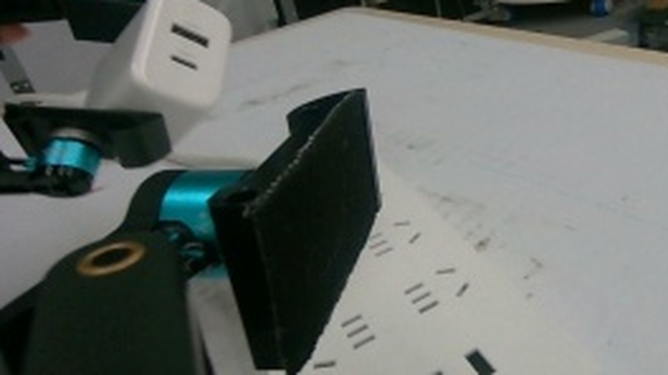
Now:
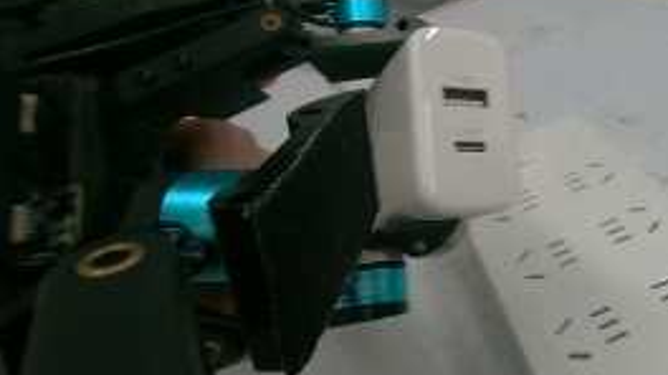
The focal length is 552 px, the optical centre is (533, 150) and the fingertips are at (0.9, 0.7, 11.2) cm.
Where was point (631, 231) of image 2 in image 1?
[393, 244]
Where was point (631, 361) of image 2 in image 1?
[374, 362]
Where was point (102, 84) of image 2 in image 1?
out of view
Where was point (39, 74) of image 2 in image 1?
out of view
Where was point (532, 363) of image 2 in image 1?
out of view
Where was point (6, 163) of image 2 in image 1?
out of view
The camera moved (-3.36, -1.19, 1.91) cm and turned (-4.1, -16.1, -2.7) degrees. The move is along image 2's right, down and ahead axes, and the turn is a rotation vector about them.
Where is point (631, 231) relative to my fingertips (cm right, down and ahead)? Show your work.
In image 1: (393, 244)
Lens distortion: small
With the camera's turn undone = (393, 244) rotated by (4.1, 16.1, 2.7) degrees = (548, 198)
Disparity in x = 548 − 631 = -83 px
Pixels from centre = 548 − 533 = 15 px
Depth = (focal length × move right − pixels from centre × move ahead) ÷ disparity = (552 × (-3.36) − 15 × 1.91) ÷ (-83) = (-1854.72 − 28.65) ÷ (-83) = -1883.37 ÷ (-83) = 22.7 cm
Right of the camera = (x − centre x) × depth ÷ focal length = (631 − 533) × 22.7 ÷ 552 = 4.0 cm
Down from the camera = (y − centre y) × depth ÷ focal length = (231 − 150) × 22.7 ÷ 552 = 3.3 cm
From the fingertips = (right, down, depth) − fingertips = (4.0, 3.3, 22.7) − (0.9, 0.7, 11.2) = (3.1, 2.6, 11.5) cm
Would closing now pinch that exact spot? no
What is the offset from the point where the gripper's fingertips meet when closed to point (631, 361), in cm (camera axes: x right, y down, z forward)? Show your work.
In image 1: (374, 362)
Lens distortion: small
With the camera's turn undone = (374, 362) rotated by (4.1, 16.1, 2.7) degrees = (527, 306)
Disparity in x = 527 − 631 = -104 px
Pixels from centre = 527 − 533 = -6 px
Depth = (focal length × move right − pixels from centre × move ahead) ÷ disparity = (552 × (-3.36) − (-6) × 1.91) ÷ (-104) = (-1854.72 − (-11.46)) ÷ (-104) = -1843.26 ÷ (-104) = 17.7 cm
Right of the camera = (x − centre x) × depth ÷ focal length = (631 − 533) × 17.7 ÷ 552 = 3.1 cm
Down from the camera = (y − centre y) × depth ÷ focal length = (361 − 150) × 17.7 ÷ 552 = 6.8 cm
From the fingertips = (right, down, depth) − fingertips = (3.1, 6.8, 17.7) − (0.9, 0.7, 11.2) = (2.2, 6.1, 6.5) cm
Would closing now pinch that exact spot? no
